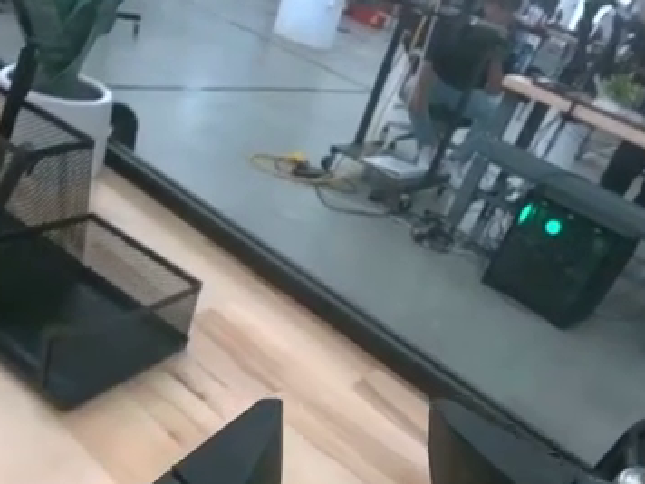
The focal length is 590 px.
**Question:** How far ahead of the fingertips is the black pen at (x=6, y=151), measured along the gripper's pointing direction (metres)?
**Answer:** 0.269 m.

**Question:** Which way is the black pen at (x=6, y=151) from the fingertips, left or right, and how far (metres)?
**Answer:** 0.189 m to the left, approximately.

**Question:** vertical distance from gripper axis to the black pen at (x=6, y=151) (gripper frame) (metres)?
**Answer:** Shift 0.026 m up to line up.

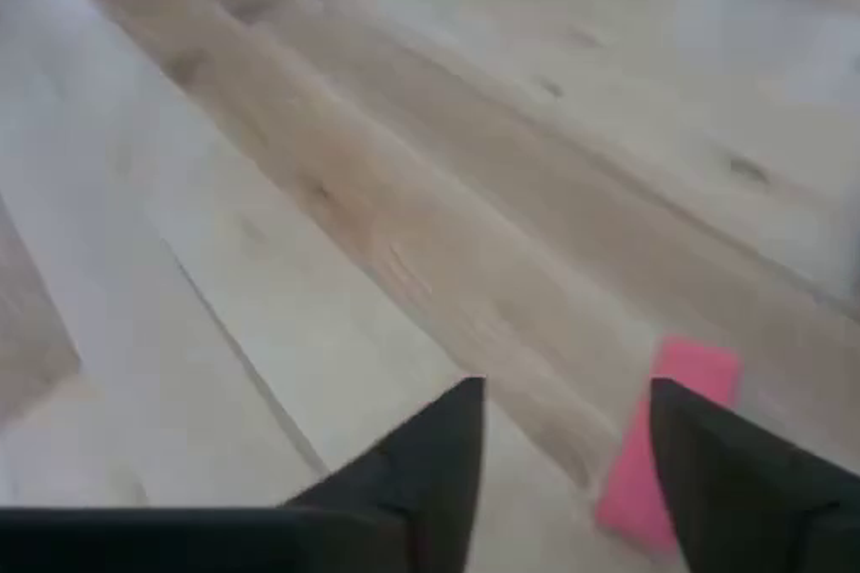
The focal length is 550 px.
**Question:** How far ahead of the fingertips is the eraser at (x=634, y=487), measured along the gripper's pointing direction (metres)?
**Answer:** 0.009 m.

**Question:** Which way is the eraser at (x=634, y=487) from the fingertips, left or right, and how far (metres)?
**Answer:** 0.017 m to the right, approximately.

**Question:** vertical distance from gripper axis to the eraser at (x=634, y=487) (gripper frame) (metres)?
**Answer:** Shift 0.029 m down to line up.

